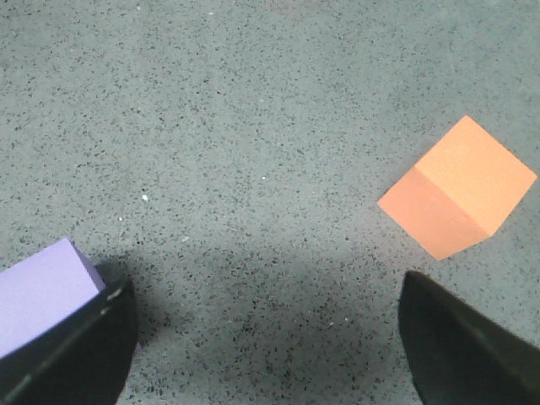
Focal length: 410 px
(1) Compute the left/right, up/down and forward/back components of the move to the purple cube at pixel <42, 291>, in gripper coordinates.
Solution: Left 0.107 meters, down 0.040 meters, forward 0.067 meters
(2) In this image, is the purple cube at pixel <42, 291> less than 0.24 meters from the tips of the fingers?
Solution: Yes
